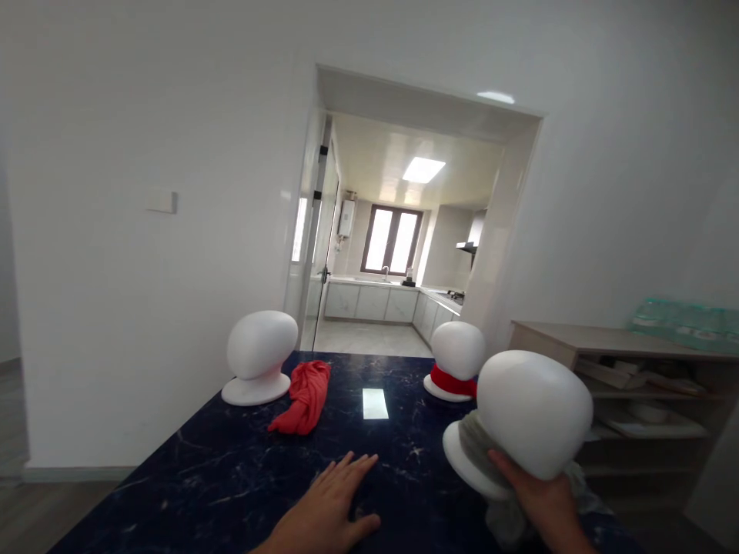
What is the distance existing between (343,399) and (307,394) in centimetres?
11.5

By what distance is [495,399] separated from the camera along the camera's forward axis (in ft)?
1.23

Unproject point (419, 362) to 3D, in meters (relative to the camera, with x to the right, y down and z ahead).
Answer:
(0.209, 0.474, 0.979)

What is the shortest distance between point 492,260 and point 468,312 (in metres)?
0.37

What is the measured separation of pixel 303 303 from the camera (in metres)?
1.25

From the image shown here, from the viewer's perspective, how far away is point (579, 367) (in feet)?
3.07

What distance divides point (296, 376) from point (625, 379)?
1.27 metres

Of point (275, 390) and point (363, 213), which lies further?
point (363, 213)

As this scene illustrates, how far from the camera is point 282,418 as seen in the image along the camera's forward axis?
544mm

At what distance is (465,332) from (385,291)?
3.35 meters

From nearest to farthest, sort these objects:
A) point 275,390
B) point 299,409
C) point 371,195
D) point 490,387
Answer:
point 490,387 → point 299,409 → point 275,390 → point 371,195

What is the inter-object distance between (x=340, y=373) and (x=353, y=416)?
0.719ft

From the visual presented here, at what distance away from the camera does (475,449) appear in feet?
1.26

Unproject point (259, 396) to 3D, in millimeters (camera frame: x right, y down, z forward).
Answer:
(-285, 412, 646)

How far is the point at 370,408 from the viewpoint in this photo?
298.0cm

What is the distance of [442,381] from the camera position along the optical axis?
0.70 m

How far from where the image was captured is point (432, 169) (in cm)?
207.2

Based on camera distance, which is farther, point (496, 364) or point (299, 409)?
point (299, 409)

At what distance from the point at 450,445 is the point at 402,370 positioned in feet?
1.48

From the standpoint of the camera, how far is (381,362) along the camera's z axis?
0.95 m

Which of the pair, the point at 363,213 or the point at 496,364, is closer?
the point at 496,364

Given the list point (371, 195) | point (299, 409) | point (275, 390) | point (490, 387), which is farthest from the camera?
point (371, 195)

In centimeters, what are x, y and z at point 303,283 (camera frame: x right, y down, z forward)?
(-32.7, 4.6, 126.1)
